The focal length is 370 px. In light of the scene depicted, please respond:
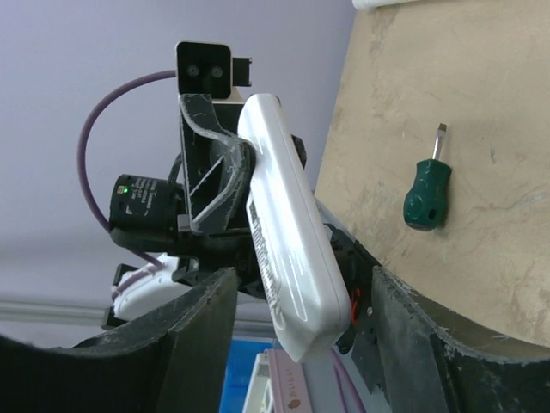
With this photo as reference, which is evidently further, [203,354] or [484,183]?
[484,183]

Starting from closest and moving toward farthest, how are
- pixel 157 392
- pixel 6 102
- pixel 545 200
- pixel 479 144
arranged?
1. pixel 157 392
2. pixel 545 200
3. pixel 479 144
4. pixel 6 102

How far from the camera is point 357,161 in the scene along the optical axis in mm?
524

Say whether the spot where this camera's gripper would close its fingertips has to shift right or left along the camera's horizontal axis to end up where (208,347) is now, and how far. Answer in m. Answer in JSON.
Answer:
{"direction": "left", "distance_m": 0.030}

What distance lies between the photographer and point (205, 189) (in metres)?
0.227

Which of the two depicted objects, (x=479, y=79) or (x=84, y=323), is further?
(x=84, y=323)

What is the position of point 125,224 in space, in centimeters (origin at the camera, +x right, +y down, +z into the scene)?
(-11.9, 1.4, 31.0)

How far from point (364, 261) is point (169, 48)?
1.556ft

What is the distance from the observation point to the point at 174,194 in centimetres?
31.9

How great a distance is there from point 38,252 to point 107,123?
0.255m

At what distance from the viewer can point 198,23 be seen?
63.4cm

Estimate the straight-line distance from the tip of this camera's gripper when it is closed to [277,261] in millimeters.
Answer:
12

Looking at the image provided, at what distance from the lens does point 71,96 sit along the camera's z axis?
2.080 ft

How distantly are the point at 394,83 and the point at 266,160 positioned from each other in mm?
342

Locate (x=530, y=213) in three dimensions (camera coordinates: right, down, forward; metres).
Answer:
(0.164, 0.005, 0.224)

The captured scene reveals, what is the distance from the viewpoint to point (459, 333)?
0.077 meters

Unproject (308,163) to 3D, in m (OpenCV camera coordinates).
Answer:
(0.065, -0.082, 0.719)

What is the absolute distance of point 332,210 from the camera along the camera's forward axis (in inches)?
23.61

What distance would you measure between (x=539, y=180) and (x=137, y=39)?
620 millimetres

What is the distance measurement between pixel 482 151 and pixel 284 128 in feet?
0.602

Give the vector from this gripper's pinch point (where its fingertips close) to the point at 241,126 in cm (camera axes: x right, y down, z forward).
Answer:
(-2.9, -6.9, 5.0)

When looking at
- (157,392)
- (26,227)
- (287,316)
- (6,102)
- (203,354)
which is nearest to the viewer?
(157,392)

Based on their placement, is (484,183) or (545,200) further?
(484,183)

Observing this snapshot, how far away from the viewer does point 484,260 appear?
0.257 m

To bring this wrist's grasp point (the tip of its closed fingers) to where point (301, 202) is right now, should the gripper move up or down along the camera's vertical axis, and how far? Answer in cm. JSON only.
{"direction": "up", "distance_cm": 3.0}

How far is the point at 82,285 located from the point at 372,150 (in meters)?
0.567

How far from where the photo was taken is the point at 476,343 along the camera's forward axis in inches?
2.73
